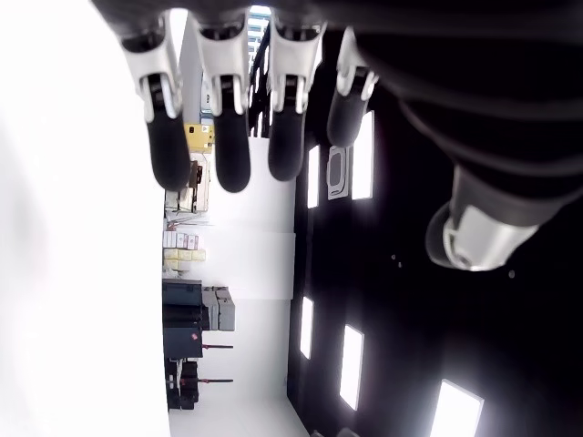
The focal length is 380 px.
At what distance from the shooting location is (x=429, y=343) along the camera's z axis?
2.794 metres

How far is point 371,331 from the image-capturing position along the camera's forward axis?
11.516 ft

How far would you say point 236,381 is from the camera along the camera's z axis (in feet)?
14.829

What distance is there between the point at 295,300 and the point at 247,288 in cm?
66.1

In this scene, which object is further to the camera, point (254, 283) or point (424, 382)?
point (254, 283)

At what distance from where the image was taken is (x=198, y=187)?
4133 mm

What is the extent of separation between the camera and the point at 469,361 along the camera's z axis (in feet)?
7.787

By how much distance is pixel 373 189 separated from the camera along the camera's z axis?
3734mm

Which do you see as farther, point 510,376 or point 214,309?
point 214,309

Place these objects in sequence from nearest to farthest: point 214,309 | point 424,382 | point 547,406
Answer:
point 547,406
point 424,382
point 214,309

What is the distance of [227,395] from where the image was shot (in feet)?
14.652

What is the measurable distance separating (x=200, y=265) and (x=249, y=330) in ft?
3.323

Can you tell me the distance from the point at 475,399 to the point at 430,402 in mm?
713

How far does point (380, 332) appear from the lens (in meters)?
3.389

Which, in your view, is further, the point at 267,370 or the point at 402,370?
the point at 267,370

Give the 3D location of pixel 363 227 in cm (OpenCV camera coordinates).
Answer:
(74.5, 1.7, 382.1)

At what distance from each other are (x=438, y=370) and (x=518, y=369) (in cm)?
78.5

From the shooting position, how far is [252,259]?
4643mm

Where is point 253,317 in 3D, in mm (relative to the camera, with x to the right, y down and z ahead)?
(-454, 1141, 4632)

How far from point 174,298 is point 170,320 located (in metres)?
0.344

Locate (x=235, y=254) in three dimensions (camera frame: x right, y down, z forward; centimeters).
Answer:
(-65.9, 34.9, 456.0)

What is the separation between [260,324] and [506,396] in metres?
3.251

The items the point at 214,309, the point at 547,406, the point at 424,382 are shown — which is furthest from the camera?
the point at 214,309
